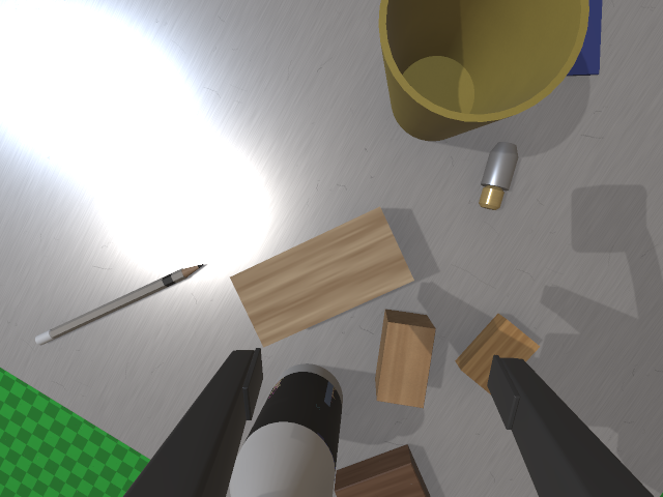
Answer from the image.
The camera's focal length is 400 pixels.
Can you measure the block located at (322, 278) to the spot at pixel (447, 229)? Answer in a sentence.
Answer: Taking depth into account, the block located at (322, 278) and the spot at pixel (447, 229) are 9.6 centimeters apart.
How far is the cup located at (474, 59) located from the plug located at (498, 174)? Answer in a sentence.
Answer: The actual distance between the cup located at (474, 59) and the plug located at (498, 174) is close to 7.1 centimeters.
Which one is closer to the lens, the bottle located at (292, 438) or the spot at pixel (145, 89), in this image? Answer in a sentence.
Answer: Of the bottle located at (292, 438) and the spot at pixel (145, 89), the lower depth value goes to the bottle located at (292, 438).
